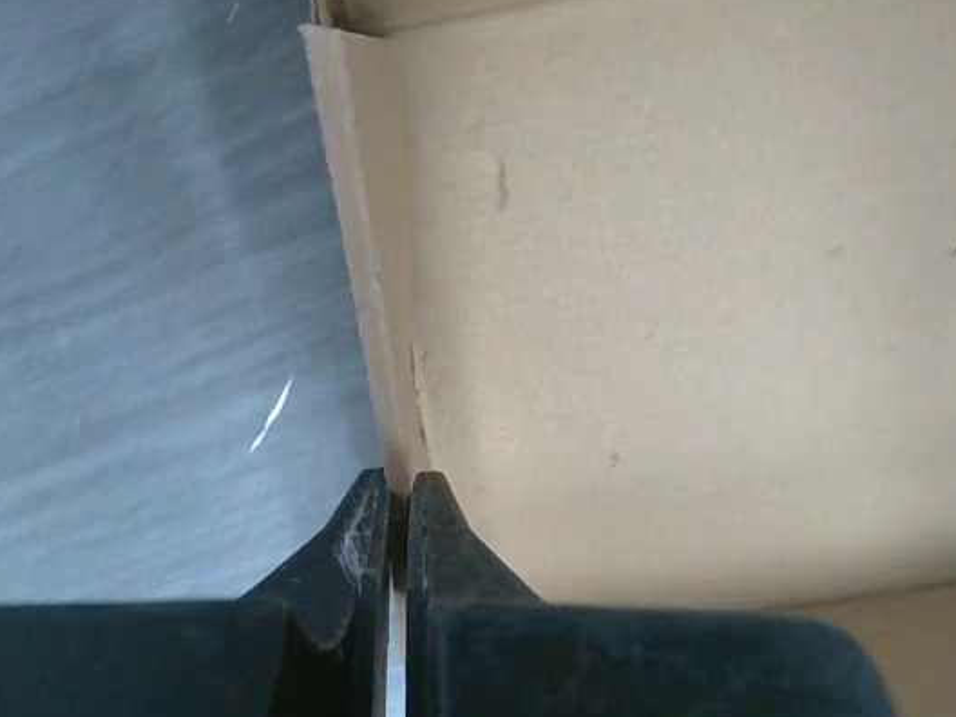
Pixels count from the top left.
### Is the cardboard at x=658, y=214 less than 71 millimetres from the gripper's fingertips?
No

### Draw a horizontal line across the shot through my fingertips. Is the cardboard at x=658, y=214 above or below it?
Above

